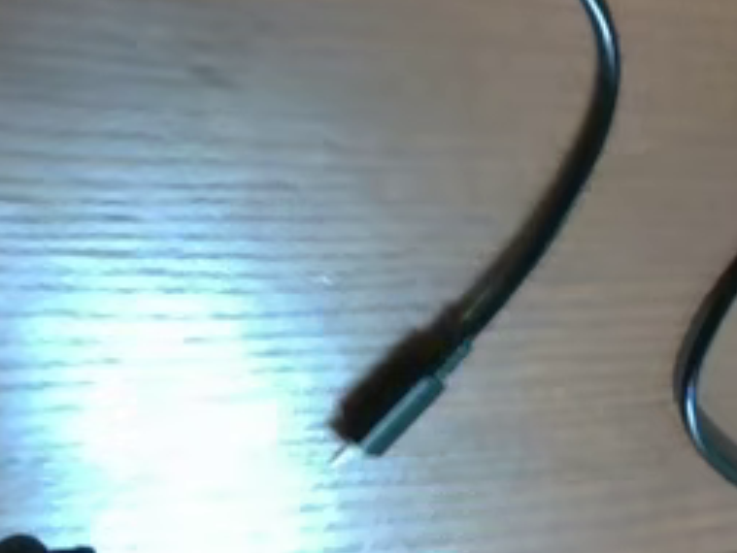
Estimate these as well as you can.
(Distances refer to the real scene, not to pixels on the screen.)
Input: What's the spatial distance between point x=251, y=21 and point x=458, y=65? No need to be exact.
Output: Just about 4 centimeters.
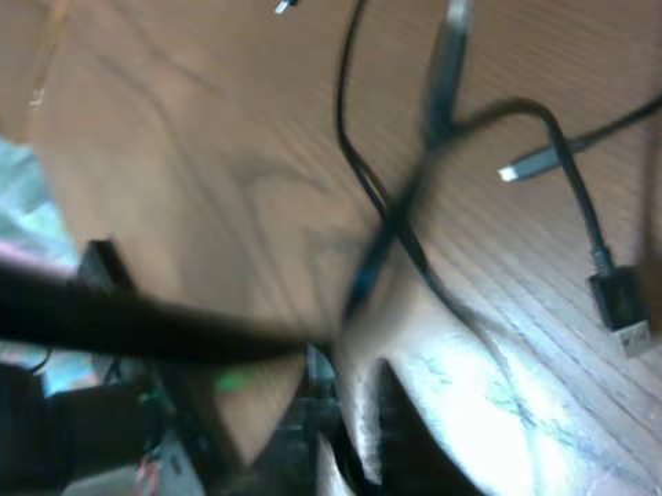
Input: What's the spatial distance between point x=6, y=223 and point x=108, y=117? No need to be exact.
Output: Just about 42 centimeters.
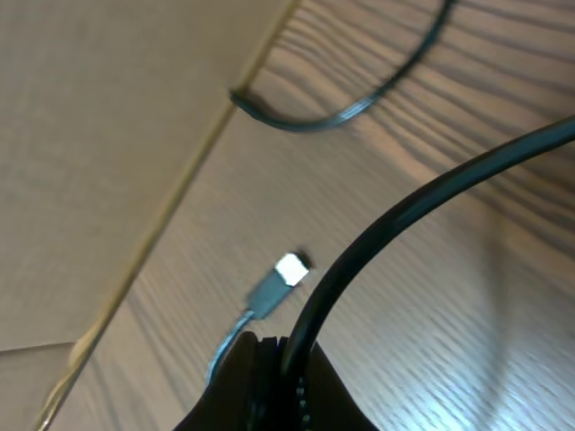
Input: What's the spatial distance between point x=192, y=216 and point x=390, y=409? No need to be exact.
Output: Just about 16 centimeters.
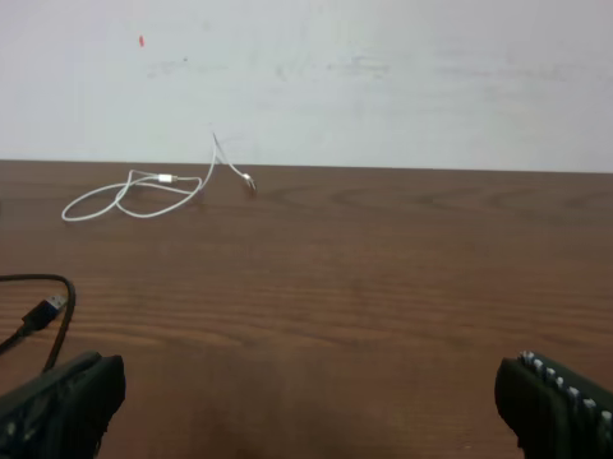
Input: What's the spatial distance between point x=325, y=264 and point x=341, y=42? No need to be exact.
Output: Just about 31 centimeters.
